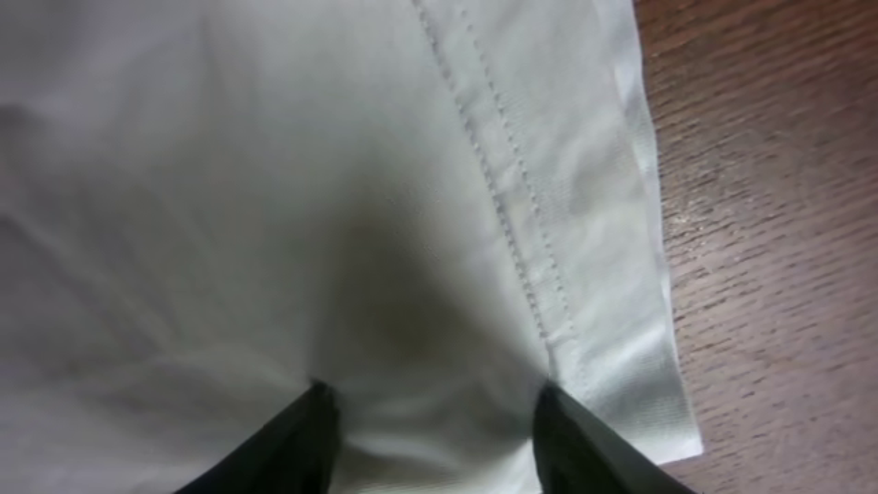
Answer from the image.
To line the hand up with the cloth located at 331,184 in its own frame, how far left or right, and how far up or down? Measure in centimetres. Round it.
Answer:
left: 2; up: 5
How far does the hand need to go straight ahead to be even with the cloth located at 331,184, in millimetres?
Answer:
7
